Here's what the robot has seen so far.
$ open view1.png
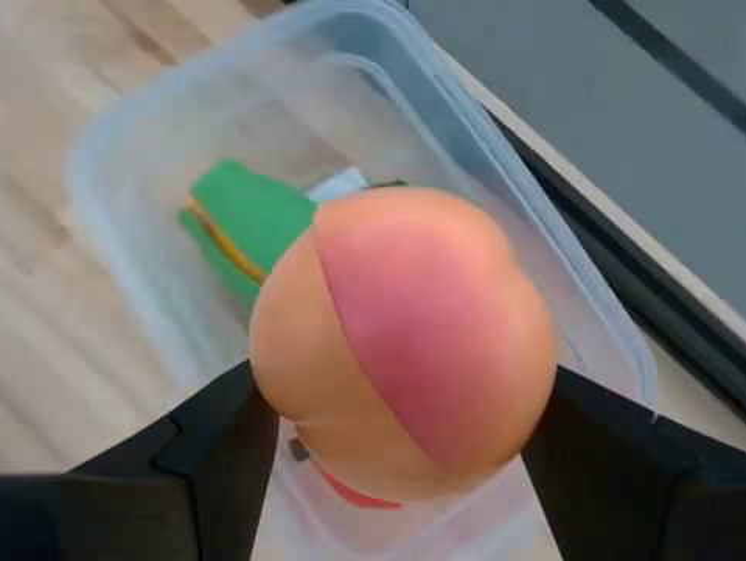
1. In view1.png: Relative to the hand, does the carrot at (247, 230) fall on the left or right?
Aligning the TCP with the carrot at (247, 230) requires a shift to the left.
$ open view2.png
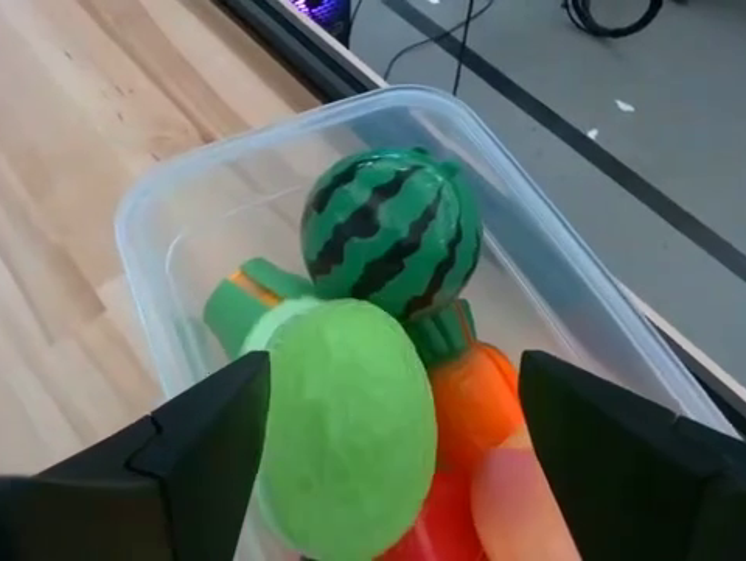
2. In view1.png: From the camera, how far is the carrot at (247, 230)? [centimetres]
The distance from the camera to the carrot at (247, 230) is 19.2 cm.
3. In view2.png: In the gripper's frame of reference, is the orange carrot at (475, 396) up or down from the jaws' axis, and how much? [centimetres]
The tool-frame vertical offset from the gripper line to the orange carrot at (475, 396) comes out to 4.2 cm down.
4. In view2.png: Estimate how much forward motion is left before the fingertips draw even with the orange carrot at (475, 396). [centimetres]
The forward distance from the fingertips along the approach axis to the orange carrot at (475, 396) is 5.4 cm.
